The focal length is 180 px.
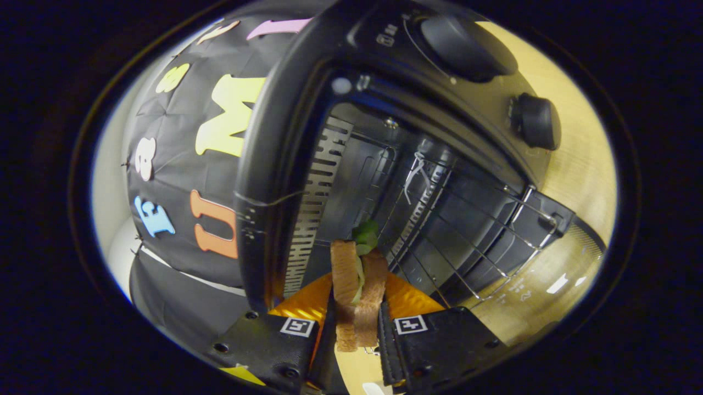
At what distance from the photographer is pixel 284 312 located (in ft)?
0.232

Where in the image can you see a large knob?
(463, 47)

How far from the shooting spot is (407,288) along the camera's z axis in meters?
0.099

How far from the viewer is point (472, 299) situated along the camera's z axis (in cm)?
12.6

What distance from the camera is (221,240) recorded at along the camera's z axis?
0.510 metres

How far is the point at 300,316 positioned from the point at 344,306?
2.8 centimetres

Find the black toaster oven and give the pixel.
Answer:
[285,109]

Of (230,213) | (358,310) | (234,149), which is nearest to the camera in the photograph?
(358,310)

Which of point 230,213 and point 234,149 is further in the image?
point 230,213

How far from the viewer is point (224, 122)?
0.395 m

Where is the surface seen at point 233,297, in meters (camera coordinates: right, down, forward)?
(-0.607, 0.547, 0.568)

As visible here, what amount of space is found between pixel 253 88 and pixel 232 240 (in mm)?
613

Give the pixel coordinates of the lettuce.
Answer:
(364, 235)

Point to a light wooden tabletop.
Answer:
[582,164]

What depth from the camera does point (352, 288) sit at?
0.093 m

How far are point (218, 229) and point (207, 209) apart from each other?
3.70 inches

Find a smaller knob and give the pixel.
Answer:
(535, 121)

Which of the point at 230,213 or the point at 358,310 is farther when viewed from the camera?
the point at 230,213

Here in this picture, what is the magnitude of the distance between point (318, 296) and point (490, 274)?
15.7 centimetres

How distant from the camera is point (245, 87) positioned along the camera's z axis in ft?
1.190

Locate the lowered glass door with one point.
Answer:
(544,269)

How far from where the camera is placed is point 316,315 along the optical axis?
73 millimetres

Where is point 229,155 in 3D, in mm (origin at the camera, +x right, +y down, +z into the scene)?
(-403, -164, 436)
